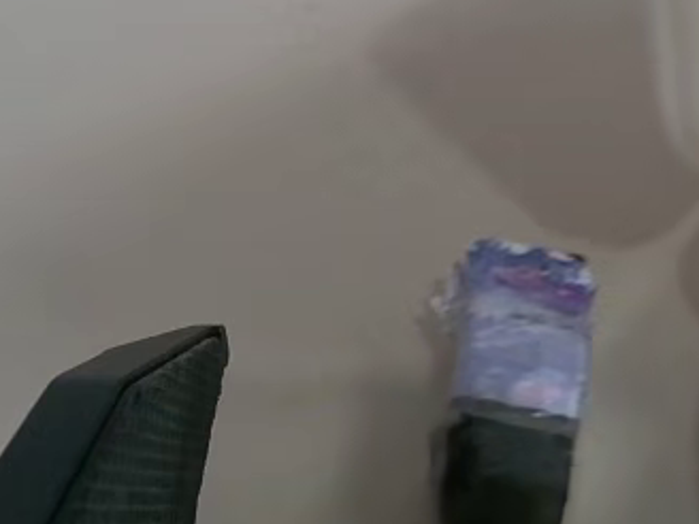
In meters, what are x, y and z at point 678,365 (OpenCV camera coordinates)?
(0.050, 0.016, 0.122)

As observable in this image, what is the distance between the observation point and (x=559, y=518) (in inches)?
3.89

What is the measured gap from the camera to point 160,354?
0.290ft

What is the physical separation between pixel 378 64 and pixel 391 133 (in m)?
0.02

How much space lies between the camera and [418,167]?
0.16 meters

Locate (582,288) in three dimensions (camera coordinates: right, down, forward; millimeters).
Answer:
(32, 4, 113)

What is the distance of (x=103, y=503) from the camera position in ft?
0.23

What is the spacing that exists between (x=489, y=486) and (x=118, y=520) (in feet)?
0.14

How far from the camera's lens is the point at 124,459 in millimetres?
73

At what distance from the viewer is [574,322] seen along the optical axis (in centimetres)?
10.9

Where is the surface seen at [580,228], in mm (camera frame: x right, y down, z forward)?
(40, -6, 143)

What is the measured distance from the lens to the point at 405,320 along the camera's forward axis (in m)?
0.13

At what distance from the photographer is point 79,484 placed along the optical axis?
0.216 feet

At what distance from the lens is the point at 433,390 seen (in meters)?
0.12

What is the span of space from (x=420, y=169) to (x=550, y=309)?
5.5 cm

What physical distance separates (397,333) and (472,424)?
0.105ft

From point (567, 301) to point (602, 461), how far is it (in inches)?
0.91

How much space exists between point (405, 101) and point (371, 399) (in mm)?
74
